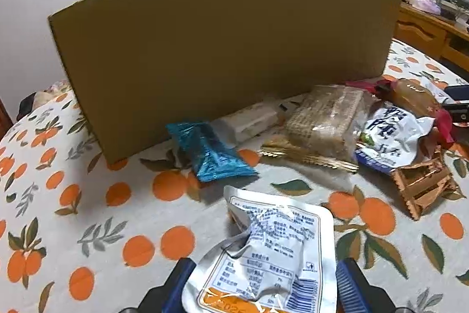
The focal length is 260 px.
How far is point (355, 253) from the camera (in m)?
0.133
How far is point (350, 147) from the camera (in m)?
0.167
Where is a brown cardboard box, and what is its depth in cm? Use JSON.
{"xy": [154, 52], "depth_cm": 13.2}
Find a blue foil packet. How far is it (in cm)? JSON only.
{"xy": [212, 161], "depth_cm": 15.7}
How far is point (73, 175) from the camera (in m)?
0.168
